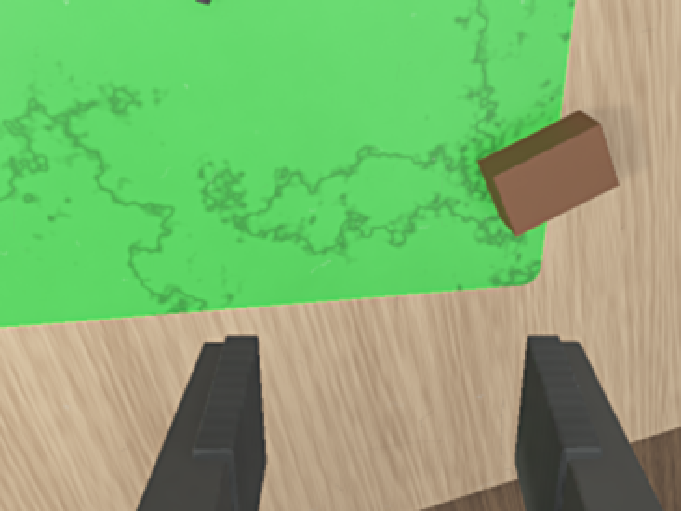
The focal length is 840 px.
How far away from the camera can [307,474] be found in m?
0.51

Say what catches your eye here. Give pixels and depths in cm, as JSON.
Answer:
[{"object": "block", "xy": [549, 171], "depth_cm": 42.3}]

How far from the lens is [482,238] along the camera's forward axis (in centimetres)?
46.3

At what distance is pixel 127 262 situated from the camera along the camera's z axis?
0.43 m

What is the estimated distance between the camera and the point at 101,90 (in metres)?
0.39

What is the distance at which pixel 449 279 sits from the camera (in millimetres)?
470
